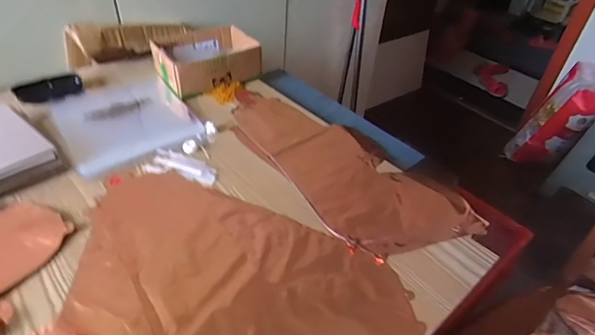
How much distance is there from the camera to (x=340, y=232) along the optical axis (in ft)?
1.790

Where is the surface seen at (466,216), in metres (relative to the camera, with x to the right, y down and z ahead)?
(0.246, 0.072, 0.588)

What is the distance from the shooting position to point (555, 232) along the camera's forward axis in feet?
5.595

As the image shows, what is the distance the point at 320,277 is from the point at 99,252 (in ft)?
0.893

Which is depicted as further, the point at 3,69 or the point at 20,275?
the point at 3,69

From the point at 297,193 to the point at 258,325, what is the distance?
0.694 feet

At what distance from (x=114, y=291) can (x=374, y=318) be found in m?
0.292

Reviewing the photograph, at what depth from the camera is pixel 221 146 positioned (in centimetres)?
67.5

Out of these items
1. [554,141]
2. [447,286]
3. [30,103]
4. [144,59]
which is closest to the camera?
[447,286]

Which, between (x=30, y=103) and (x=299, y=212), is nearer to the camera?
(x=299, y=212)

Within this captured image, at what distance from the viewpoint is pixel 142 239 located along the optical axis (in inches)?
20.24

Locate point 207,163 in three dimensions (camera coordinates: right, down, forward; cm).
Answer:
(-14.1, -0.7, 63.2)

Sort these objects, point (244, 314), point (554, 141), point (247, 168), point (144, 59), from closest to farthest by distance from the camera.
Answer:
point (244, 314), point (247, 168), point (144, 59), point (554, 141)

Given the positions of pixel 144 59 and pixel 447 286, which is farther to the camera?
pixel 144 59

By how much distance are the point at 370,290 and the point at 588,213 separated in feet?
5.762

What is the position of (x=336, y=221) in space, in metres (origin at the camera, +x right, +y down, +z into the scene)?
(0.053, 0.074, 0.559)

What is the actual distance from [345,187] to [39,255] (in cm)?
41.0

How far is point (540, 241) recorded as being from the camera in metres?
1.714

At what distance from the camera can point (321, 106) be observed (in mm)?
816

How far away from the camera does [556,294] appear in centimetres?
92.3

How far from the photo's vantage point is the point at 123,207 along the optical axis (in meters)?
0.552

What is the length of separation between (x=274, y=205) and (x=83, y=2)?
59.2 cm

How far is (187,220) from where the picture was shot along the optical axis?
1.776 feet
